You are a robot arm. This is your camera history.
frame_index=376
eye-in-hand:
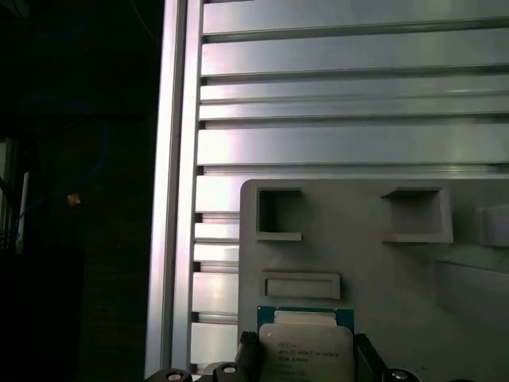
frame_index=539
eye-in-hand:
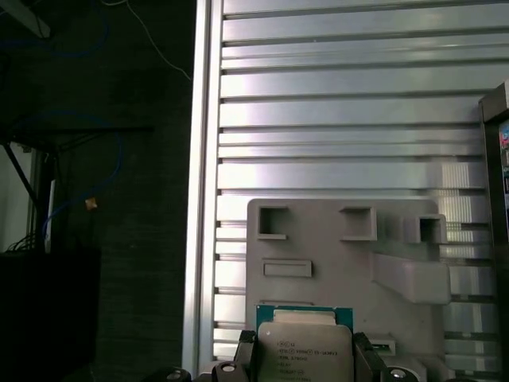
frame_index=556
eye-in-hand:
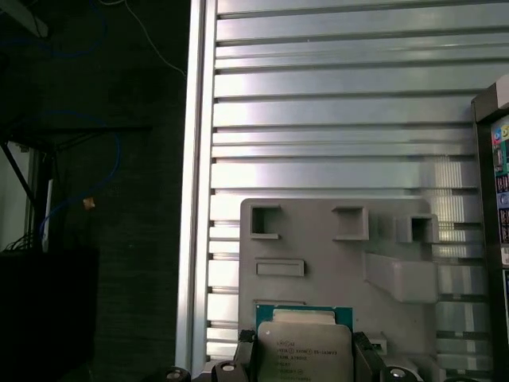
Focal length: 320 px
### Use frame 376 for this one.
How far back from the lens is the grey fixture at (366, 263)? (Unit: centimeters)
21.6 cm

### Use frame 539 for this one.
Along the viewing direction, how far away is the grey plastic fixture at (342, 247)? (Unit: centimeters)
36.7 cm

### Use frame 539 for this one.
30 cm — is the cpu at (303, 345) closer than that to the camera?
yes

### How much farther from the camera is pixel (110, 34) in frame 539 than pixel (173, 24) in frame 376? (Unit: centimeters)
114.1 cm

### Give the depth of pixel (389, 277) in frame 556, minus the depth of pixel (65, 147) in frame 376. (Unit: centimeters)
-98.4 cm

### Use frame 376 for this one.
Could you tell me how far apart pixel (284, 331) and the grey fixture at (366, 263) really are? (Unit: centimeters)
9.4 cm

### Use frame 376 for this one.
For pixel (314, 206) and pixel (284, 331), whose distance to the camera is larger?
pixel (314, 206)

